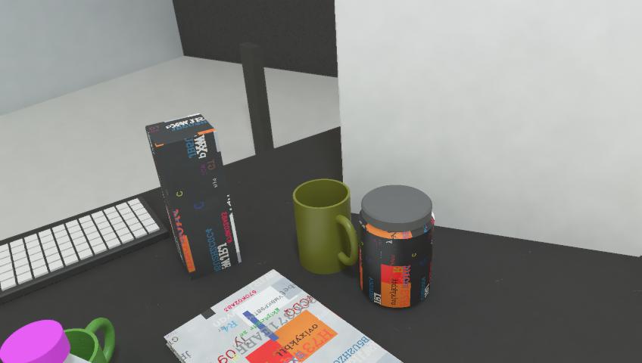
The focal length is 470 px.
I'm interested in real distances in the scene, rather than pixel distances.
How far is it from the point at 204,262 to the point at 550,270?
44.1cm

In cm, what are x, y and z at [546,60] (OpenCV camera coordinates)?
(25.3, -13.6, 52.8)

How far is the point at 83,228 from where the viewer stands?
27.96 inches

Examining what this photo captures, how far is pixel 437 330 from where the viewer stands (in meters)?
0.517

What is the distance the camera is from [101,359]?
430mm

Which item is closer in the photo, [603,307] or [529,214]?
[603,307]

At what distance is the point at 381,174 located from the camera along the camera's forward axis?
677mm

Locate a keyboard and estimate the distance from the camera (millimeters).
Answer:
(76,247), 667 millimeters

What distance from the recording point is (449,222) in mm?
676

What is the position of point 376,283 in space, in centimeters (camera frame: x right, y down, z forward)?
(6.3, 11.6, 53.5)

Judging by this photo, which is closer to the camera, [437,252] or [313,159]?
[437,252]

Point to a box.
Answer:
[195, 193]

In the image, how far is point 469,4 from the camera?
1.732 ft

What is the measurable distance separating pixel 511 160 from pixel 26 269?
0.655 metres

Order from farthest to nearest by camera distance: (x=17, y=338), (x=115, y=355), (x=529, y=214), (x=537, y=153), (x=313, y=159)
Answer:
(x=313, y=159), (x=529, y=214), (x=537, y=153), (x=115, y=355), (x=17, y=338)

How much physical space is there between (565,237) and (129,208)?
64.8 cm

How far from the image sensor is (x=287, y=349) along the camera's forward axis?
0.492m

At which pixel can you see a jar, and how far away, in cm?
[396, 245], 49.8 cm

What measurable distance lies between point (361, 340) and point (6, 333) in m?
0.419

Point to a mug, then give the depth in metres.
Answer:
(325,226), 0.572 metres

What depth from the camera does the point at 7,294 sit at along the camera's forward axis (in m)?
0.597
